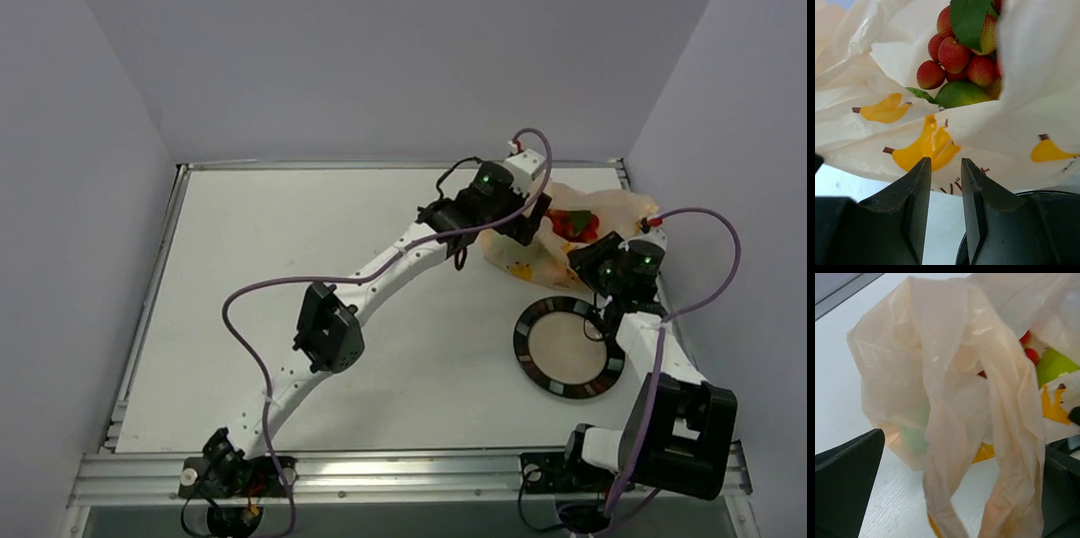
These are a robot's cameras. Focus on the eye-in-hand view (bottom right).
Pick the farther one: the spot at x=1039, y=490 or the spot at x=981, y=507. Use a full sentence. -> For the spot at x=1039, y=490 versus the spot at x=981, y=507, the deeper object is the spot at x=981, y=507.
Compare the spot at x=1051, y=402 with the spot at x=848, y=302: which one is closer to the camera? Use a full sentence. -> The nearer to the camera, of the spot at x=1051, y=402 and the spot at x=848, y=302, is the spot at x=1051, y=402.
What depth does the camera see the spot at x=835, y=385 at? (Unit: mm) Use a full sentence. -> The spot at x=835, y=385 appears at a camera distance of 333 mm.
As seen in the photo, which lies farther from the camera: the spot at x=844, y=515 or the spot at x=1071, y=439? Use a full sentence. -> As for the spot at x=844, y=515 and the spot at x=1071, y=439, the farther away is the spot at x=1071, y=439.
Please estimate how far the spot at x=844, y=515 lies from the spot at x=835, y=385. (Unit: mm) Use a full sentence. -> The actual distance between the spot at x=844, y=515 and the spot at x=835, y=385 is close to 274 mm.
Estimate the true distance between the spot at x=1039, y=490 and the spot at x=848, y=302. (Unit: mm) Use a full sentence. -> Measured in 3D, the distance from the spot at x=1039, y=490 to the spot at x=848, y=302 is 408 mm.
